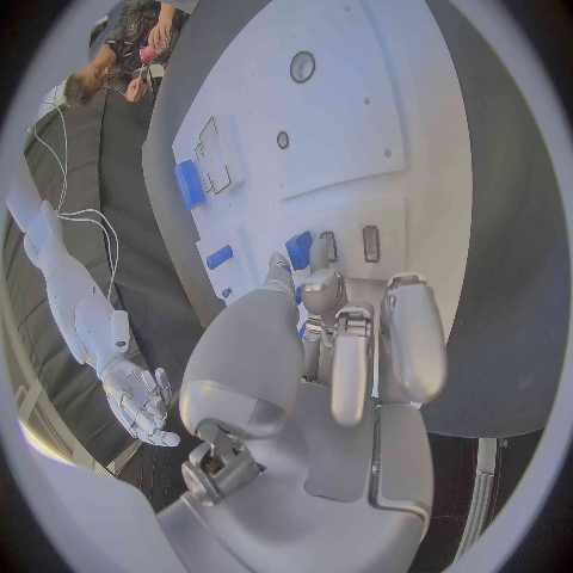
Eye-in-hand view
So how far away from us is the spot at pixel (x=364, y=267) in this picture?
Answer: It's roughly 4.9 inches from the lens.
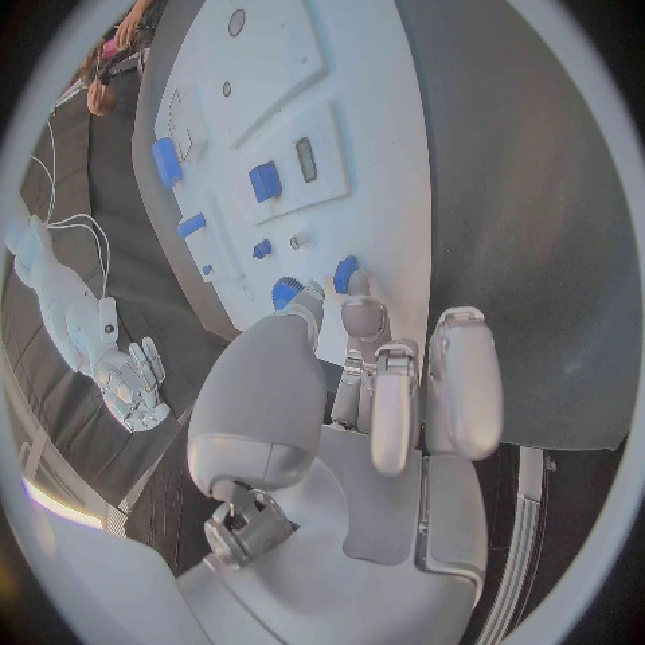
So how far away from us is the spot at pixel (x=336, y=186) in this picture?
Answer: It's roughly 4.2 inches from the lens.
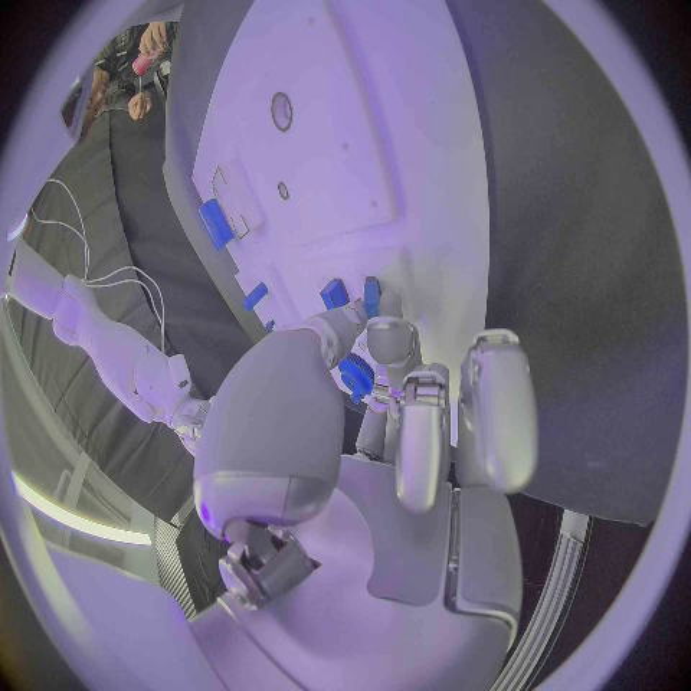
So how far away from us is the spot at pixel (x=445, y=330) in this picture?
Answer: It's roughly 5.2 inches from the lens.
